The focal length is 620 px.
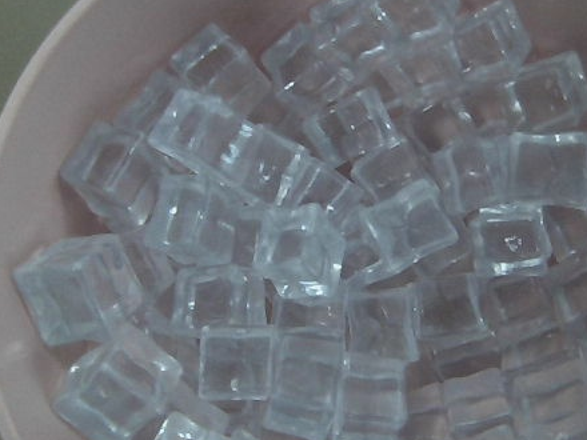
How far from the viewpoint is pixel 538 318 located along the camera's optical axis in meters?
0.21

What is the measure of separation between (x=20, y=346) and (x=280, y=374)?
0.07 meters

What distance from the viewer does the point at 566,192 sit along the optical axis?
19.5 centimetres

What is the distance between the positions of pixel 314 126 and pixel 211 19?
0.05m

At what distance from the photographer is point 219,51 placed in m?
0.20

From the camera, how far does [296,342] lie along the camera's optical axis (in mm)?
198

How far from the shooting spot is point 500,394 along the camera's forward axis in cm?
20.0

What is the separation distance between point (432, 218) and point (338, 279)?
0.04 metres

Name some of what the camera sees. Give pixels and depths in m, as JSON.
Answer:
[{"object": "ice", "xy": [338, 266], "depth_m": 0.203}]

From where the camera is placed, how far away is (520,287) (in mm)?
208

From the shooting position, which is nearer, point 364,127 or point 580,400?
point 580,400

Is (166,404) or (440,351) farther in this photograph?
(440,351)

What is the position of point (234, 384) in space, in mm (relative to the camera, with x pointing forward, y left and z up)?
(192, 18, -50)

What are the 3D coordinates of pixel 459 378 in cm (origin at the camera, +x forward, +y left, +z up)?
(21.0, -5.7, -5.4)

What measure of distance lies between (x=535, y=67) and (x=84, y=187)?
5.71 inches

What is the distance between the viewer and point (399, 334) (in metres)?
0.21

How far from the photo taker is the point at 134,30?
0.18 metres

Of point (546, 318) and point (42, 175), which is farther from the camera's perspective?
point (546, 318)
